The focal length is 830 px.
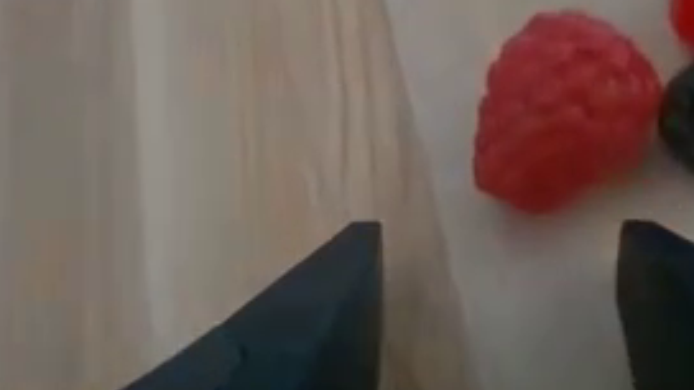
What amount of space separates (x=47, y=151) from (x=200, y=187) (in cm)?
2.9

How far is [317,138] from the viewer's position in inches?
5.10

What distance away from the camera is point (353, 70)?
13.3 cm

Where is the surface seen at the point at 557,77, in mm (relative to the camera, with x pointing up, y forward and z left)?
(15, 102, -27)

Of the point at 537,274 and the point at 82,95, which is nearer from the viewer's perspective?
the point at 537,274

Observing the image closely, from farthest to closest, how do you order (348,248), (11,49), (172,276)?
(11,49) → (172,276) → (348,248)

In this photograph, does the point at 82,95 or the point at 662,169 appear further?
the point at 82,95

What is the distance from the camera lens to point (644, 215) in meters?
0.112

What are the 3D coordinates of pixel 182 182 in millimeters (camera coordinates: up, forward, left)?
(2, 132, 25)

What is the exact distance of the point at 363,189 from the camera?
12.4 centimetres

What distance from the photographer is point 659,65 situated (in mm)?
121

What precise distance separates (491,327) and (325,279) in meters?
0.034

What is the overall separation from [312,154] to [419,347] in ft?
0.113

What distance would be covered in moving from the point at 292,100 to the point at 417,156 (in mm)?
23

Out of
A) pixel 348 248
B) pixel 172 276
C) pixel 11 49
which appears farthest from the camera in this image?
pixel 11 49

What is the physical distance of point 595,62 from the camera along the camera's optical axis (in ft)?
0.334

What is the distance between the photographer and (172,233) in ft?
0.424

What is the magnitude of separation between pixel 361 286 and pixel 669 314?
0.033 m

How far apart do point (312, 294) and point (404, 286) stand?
0.036 m

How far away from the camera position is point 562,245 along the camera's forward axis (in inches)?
4.47

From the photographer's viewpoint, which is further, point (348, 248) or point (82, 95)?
point (82, 95)

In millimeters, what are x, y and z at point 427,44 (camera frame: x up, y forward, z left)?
(24, 132, -13)

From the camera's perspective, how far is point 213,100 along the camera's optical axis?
0.450ft
